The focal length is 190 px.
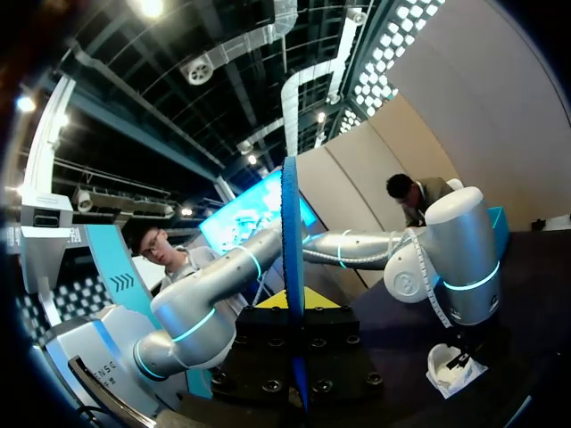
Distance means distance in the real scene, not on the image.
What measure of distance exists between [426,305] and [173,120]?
590.7cm

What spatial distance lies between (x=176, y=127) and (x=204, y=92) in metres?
1.275

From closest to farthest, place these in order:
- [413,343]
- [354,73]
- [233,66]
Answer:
[413,343], [233,66], [354,73]

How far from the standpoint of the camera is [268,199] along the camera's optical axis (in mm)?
1834

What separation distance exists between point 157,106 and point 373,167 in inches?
196.57

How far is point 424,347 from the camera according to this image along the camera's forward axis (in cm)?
35.8

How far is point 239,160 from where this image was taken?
22.317 ft

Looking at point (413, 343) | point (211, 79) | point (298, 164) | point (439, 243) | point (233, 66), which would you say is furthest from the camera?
point (211, 79)

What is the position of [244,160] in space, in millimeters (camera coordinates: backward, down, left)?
(-6830, -2258, 2062)

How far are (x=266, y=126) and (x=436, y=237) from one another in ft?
22.051

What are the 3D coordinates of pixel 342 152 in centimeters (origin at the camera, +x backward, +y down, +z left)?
(-222.4, -84.9, -55.4)

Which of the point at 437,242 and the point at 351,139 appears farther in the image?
the point at 351,139

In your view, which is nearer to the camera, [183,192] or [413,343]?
[413,343]

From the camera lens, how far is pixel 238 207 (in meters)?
1.800

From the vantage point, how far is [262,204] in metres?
1.825

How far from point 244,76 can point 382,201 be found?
182.14 inches

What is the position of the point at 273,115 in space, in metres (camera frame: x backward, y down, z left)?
(-5.913, -3.686, 0.879)

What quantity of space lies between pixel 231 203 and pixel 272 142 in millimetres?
6002

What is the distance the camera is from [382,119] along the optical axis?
6.676 feet

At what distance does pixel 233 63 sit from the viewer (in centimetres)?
308.7

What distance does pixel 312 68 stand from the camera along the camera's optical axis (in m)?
4.063

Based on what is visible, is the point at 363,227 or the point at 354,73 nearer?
the point at 363,227

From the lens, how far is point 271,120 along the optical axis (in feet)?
19.434
